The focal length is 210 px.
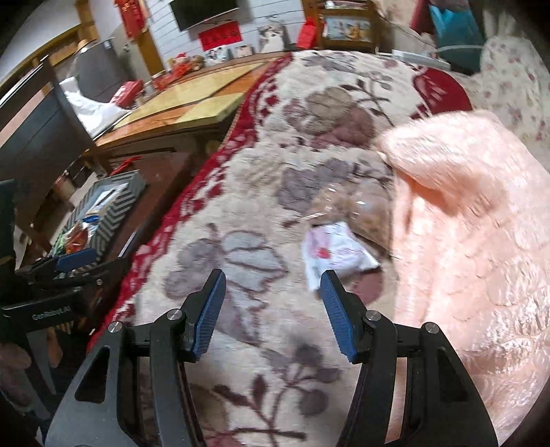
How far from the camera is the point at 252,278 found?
0.210m

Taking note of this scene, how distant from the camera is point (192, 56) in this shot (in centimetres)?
165.1

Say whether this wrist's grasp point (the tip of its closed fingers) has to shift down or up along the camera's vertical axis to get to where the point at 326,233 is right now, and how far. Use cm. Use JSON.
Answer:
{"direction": "up", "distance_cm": 2.7}

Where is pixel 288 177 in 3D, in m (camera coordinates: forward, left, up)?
(0.294, -0.022, 0.067)

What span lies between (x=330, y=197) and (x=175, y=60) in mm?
2605

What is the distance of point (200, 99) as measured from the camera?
0.619 meters

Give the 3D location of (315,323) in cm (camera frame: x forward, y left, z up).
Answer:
(17.1, -3.8, -8.8)

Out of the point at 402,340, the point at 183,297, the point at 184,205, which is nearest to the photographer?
the point at 402,340

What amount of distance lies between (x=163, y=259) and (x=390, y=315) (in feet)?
0.882

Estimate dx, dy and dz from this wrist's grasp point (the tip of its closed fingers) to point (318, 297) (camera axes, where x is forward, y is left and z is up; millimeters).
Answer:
(60, -42, -33)

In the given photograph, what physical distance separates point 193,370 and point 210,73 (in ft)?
4.896

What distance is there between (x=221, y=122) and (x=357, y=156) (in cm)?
36.3

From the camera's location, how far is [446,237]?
0.514 feet

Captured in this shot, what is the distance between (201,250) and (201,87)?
87.8 centimetres

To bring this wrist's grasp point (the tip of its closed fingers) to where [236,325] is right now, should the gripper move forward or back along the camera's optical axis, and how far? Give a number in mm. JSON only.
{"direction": "forward", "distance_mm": 44}

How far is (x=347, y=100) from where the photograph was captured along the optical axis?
31.6 centimetres

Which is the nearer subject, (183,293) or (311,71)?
(183,293)

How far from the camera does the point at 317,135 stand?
0.361 metres

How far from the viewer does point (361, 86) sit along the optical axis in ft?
1.014

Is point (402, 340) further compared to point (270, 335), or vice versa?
point (270, 335)

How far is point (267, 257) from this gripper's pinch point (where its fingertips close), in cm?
9.5

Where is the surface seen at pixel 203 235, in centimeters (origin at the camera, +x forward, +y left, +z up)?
(26.0, 8.8, -1.3)

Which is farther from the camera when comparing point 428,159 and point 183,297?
point 183,297

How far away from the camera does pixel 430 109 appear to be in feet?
0.833

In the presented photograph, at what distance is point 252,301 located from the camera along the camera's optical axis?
19.3 cm

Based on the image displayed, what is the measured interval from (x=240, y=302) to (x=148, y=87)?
1749 mm

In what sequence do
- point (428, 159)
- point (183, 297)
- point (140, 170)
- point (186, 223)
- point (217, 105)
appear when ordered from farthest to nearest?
point (217, 105)
point (140, 170)
point (186, 223)
point (183, 297)
point (428, 159)
